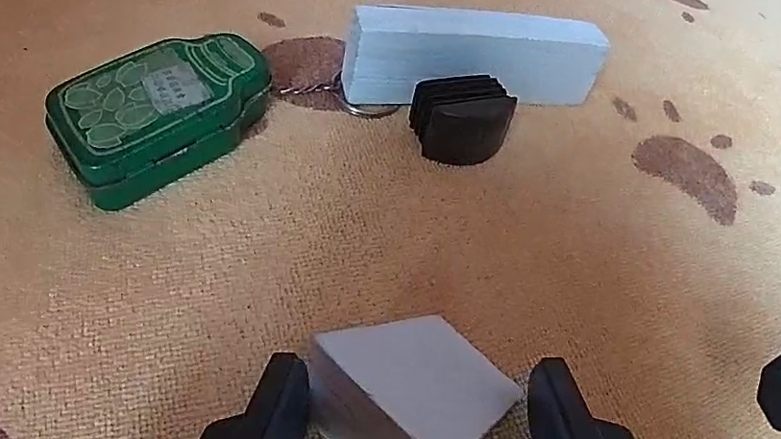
Question: From this photo, how wide is the black ribbed cap (centimeters)?
Answer: 3.2 cm.

Question: Please report the distance between the lens and the green tin. (Unit: centimeters)
Answer: 14.6 cm.

Question: Which is nearer in depth, the small grey-white block near column 414, row 411 or the black ribbed cap?
Answer: The small grey-white block.

Question: For this image, determine the depth of the long white block near column 470, row 53. (Unit: centimeters)
Answer: 18.3 cm.

